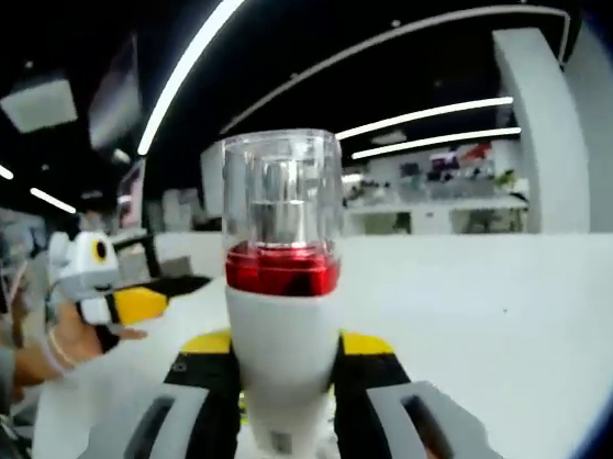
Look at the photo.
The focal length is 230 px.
Measured from the camera, pixel (444, 237) is 78 cm away.
Measured from the camera, the pump bottle at pixel (281, 297) is 7 cm away.
Measured from the camera, pixel (212, 257) is 204 cm away.
Measured from the camera, pixel (253, 33) is 198 cm away.
Measured from the camera, pixel (214, 161) is 448 cm away.
